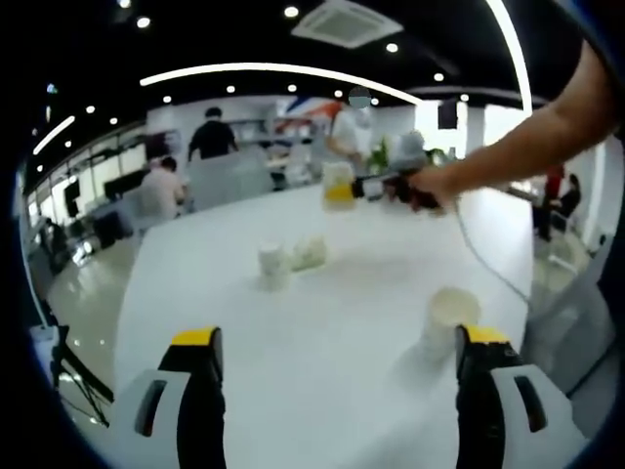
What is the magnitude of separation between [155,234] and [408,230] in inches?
39.52

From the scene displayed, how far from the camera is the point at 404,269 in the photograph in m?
0.451

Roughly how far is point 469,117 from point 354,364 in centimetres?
626.5

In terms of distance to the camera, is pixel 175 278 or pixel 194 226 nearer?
pixel 175 278

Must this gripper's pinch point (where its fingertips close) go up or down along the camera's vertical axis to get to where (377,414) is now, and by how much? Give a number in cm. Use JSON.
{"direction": "down", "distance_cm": 15.5}

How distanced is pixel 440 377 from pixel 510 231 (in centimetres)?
76.4

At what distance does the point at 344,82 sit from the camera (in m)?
4.254

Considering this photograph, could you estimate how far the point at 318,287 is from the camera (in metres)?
0.402

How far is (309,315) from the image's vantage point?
33.5 centimetres

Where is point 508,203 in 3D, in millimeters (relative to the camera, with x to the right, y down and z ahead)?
(1228, -254, 1064)

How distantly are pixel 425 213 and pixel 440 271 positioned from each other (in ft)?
1.371

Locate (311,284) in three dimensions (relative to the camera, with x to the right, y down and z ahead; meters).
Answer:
(-0.044, 0.090, 0.409)

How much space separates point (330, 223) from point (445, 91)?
17.436 ft

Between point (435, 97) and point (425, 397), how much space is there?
664.7 cm

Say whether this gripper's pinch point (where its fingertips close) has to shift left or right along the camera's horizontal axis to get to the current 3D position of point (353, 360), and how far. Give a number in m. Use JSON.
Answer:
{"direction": "right", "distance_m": 0.030}

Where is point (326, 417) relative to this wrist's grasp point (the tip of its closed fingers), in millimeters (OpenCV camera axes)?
(-5, 155, 52)

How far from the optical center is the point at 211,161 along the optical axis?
35.57 inches

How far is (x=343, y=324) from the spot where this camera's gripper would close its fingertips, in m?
0.210

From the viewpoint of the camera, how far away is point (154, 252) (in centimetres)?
51.7

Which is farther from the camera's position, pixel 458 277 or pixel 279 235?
pixel 279 235

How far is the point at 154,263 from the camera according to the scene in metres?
0.459

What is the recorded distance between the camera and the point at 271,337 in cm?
28.7

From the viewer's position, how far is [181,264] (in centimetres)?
46.2

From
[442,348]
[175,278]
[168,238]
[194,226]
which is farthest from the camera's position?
[194,226]

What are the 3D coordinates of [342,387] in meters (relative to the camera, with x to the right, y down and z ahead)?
(0.011, 0.186, 0.215)

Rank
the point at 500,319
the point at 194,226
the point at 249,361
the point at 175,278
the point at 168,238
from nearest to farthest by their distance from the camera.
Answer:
the point at 249,361
the point at 500,319
the point at 175,278
the point at 168,238
the point at 194,226

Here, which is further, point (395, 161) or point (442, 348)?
point (395, 161)
